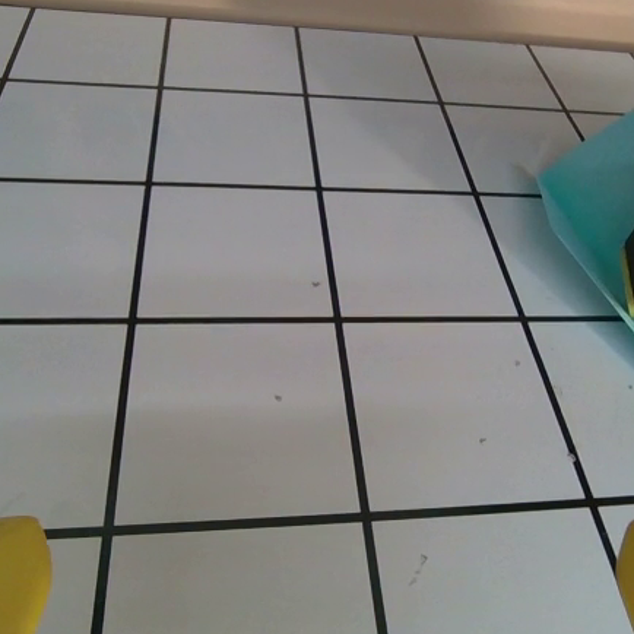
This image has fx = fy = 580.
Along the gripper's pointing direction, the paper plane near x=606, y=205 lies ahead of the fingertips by 11 in.
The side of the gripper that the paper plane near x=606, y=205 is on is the right.
